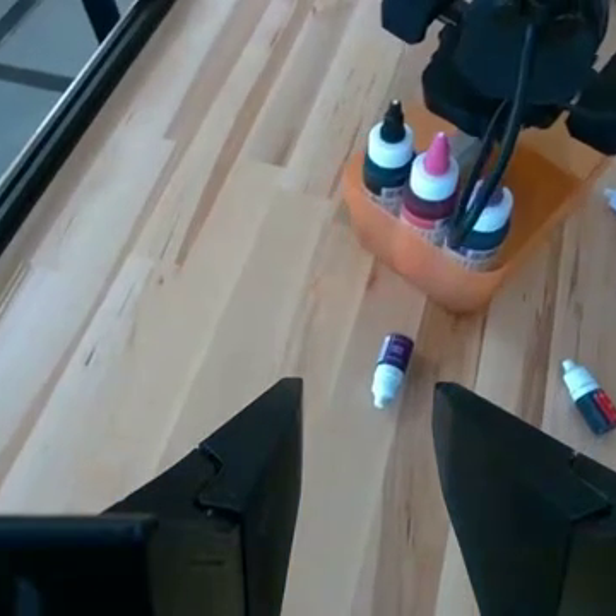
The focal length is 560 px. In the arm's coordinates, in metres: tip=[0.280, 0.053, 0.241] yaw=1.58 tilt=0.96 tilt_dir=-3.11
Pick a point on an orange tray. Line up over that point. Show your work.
Orange tray: at (529, 213)
Going straight down, the gripper lands at: (360, 592)
Gap right in the picture ≈ 0.138 m
Gap up in the picture ≈ 0.258 m
Picture right, in the arm's axes = (cos(yaw), sin(yaw)) = (cos(1.58), sin(1.58)) = (-0.009, 1.000)
Picture up, in the arm's axes = (-sin(yaw), cos(yaw)) = (-1.000, -0.009)
Move = gap right * picture right + gap up * picture up = 0.138 * (-0.009, 1.000) + 0.258 * (-1.000, -0.009) = (-0.259, 0.136) m
Goal = tip + move = (0.280, 0.053) + (-0.259, 0.136) = (0.021, 0.189) m
Length of the move = sqrt((-0.259)^2 + 0.136^2) = 0.293 m
Lined up before the move (within 0.02 m)? 0.293 >= 0.02, so no
